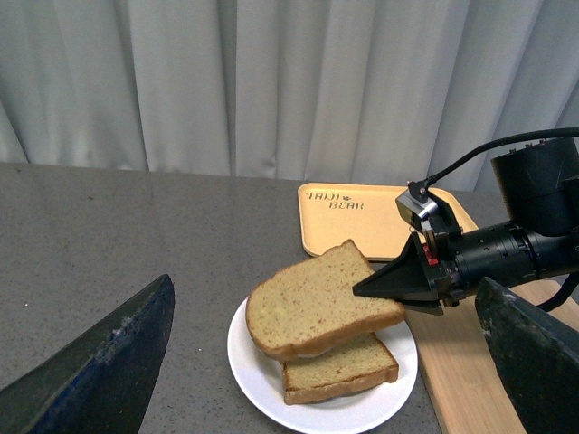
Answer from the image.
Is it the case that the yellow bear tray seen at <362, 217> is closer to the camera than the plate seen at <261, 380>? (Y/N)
N
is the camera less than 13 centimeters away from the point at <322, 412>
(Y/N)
N
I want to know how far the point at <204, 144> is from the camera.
Roughly 72.0 centimeters.
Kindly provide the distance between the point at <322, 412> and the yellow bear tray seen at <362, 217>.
It's about 38.6 centimeters.
